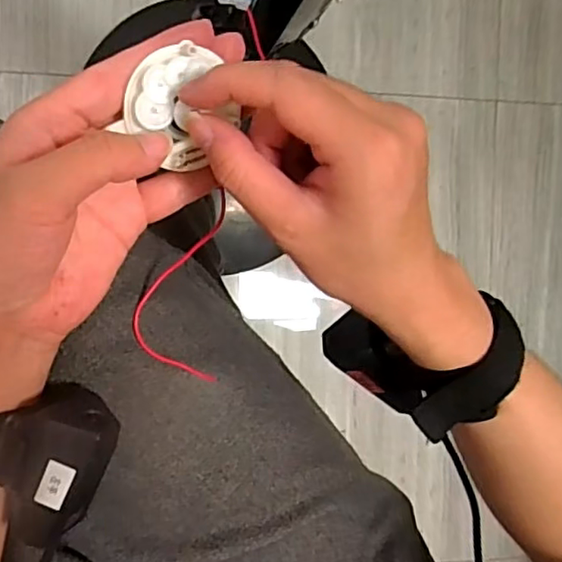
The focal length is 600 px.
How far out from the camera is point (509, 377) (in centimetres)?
29.0

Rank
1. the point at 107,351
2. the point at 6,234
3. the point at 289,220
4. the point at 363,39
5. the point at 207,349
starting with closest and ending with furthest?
the point at 6,234, the point at 289,220, the point at 107,351, the point at 207,349, the point at 363,39

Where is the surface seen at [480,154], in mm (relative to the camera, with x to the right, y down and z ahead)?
(332, -210, 1048)

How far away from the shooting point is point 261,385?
0.333 meters

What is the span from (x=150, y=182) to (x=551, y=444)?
0.758ft

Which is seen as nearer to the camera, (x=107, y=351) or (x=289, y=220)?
(x=289, y=220)

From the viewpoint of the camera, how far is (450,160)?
104.1 cm

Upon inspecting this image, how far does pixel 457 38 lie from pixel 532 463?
894mm

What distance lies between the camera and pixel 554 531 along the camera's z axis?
0.316 meters

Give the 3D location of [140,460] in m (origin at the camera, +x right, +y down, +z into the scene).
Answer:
(-0.072, 0.092, 0.301)

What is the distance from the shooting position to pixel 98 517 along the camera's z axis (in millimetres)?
322

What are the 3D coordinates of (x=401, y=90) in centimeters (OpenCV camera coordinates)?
(19.6, -31.2, 102.3)

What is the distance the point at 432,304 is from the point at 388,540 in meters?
0.185

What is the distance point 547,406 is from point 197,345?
0.177 m

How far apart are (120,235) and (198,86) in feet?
0.252

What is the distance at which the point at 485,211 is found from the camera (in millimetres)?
1054

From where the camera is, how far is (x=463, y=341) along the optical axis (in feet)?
0.898

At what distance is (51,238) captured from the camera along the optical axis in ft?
0.717

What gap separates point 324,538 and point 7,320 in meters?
0.216

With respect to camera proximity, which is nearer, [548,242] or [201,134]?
[201,134]

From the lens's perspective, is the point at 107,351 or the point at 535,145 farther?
the point at 535,145

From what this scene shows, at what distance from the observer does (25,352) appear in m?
0.252

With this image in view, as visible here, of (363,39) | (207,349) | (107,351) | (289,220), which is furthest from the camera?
(363,39)
